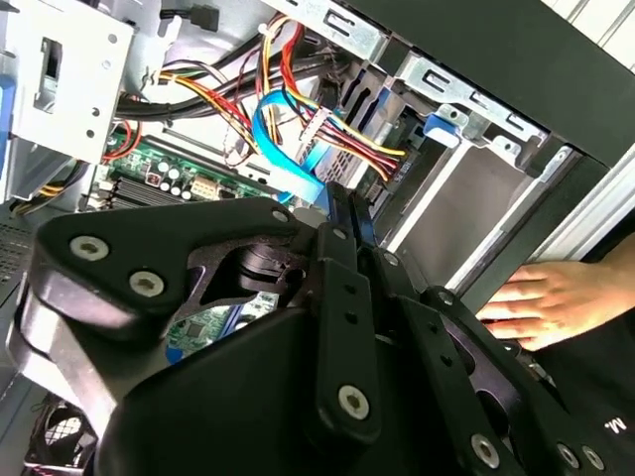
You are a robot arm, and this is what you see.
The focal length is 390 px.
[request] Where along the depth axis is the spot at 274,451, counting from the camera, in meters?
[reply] around 0.060 m
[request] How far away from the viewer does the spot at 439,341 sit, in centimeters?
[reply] around 9.0 cm
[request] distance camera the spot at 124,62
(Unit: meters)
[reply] around 0.151 m
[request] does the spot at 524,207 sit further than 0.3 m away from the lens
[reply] no
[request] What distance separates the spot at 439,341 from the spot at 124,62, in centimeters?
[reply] around 15.1 cm
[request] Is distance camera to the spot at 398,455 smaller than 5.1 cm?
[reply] no
